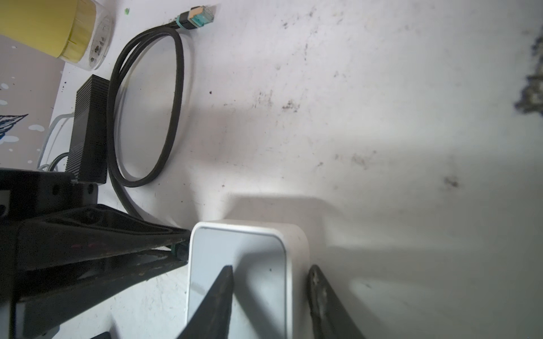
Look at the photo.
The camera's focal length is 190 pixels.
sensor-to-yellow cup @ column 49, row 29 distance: 11.0 in
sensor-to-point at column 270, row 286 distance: 3.4 in
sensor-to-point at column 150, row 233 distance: 5.0 in
